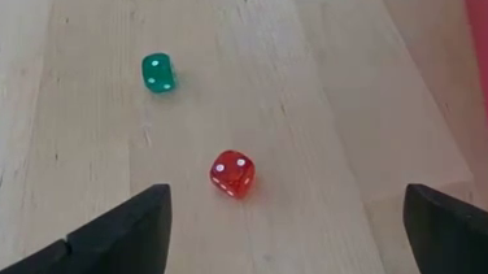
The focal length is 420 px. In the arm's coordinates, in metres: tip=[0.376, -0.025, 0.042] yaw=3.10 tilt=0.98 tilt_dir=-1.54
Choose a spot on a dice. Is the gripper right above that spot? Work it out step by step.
Dice: at (234, 168)
Spot straight below the gripper: (296, 269)
Offset right in the image ≈ -0.023 m
Offset up in the image ≈ 0.037 m
Image right, in the arm's axes = (cos(yaw), sin(yaw)) = (cos(3.10), sin(3.10)) = (-0.999, 0.042)
Image up, in the arm's axes = (-sin(yaw), cos(yaw)) = (-0.042, -0.999)
Move = offset right * image right + offset up * image up = -0.023 * (-0.999, 0.042) + 0.037 * (-0.042, -0.999) = (0.021, -0.038) m
Target = tip + move = (0.376, -0.025) + (0.021, -0.038) = (0.397, -0.063) m
Distance to move = sqrt(0.021^2 + (-0.038)^2) = 0.043 m
Lined up (within 0.02 m)? 0.043 >= 0.02, so no
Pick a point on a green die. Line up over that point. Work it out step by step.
Green die: at (158, 70)
Spot straight below the gripper: (296, 269)
Offset right in the image ≈ -0.060 m
Offset up in the image ≈ 0.090 m
Image right, in the arm's axes = (cos(yaw), sin(yaw)) = (cos(3.10), sin(3.10)) = (-0.999, 0.042)
Image up, in the arm's axes = (-sin(yaw), cos(yaw)) = (-0.042, -0.999)
Move = offset right * image right + offset up * image up = -0.060 * (-0.999, 0.042) + 0.090 * (-0.042, -0.999) = (0.056, -0.092) m
Target = tip + move = (0.376, -0.025) + (0.056, -0.092) = (0.432, -0.117) m
Distance to move = sqrt(0.056^2 + (-0.092)^2) = 0.108 m
Lined up already (within 0.02 m)? 0.108 >= 0.02, so no
